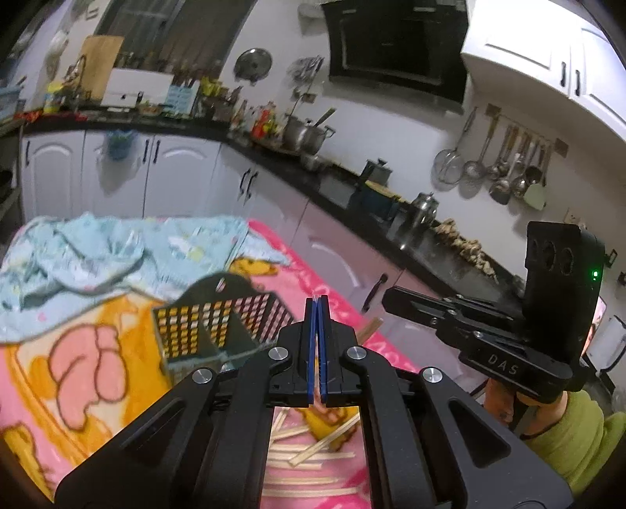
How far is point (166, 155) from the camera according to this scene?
1.062m

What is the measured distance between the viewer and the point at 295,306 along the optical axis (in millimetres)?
506

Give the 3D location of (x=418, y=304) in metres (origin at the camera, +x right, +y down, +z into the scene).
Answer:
(0.071, 0.037, 0.147)

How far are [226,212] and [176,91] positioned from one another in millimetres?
1056

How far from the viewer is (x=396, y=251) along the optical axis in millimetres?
566

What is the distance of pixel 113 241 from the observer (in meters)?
0.342

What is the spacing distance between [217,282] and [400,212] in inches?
36.10

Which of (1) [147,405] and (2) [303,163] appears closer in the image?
(1) [147,405]

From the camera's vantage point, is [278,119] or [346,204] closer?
[346,204]

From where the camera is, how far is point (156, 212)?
3.987 ft

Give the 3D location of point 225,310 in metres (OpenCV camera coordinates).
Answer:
(-0.113, 0.079, 0.293)

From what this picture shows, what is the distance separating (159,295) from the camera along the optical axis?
0.357 m

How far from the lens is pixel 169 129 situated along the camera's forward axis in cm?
99.6

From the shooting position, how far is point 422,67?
2.624 feet

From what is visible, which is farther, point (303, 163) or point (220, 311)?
point (303, 163)

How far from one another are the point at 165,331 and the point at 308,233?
1.976 feet

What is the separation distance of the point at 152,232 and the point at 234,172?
0.783 meters

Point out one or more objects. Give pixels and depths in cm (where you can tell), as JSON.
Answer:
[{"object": "dark grid utensil basket", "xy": [219, 329], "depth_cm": 30.3}, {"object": "black counter", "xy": [411, 243]}, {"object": "light blue cloth", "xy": [98, 255]}]
